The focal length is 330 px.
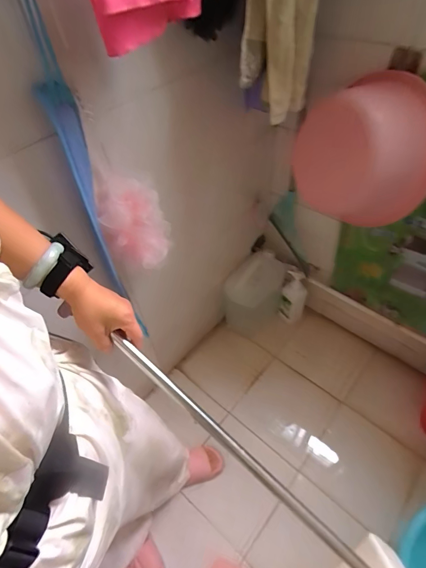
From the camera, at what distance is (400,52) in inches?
28.97

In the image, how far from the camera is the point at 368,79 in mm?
772

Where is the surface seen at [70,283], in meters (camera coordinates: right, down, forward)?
(-0.184, 0.000, 0.430)

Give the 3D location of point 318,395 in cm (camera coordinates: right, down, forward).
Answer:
(40.3, 42.5, 127.5)

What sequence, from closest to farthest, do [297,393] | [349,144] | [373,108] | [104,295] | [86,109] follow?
[104,295], [86,109], [373,108], [349,144], [297,393]

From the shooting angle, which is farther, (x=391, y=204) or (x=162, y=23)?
(x=391, y=204)

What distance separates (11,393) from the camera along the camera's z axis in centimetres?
23.7

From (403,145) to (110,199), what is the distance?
0.64m

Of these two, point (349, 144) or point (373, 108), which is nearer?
point (373, 108)

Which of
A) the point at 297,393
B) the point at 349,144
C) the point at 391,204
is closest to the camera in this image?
the point at 349,144

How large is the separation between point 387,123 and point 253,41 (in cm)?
32.1

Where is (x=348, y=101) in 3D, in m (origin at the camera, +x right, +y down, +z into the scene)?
(0.278, -0.375, 0.687)

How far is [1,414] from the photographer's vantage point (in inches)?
9.02

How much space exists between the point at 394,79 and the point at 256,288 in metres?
0.76

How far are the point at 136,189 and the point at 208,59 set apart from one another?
29.3 cm

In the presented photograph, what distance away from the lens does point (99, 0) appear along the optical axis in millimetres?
384

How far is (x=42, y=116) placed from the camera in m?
0.50

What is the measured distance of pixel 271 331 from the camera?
4.599ft

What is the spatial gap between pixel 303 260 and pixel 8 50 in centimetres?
106.5

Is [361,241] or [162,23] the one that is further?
[361,241]

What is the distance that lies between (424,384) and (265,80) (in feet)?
3.75

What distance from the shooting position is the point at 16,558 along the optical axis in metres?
0.26

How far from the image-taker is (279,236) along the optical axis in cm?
128.9
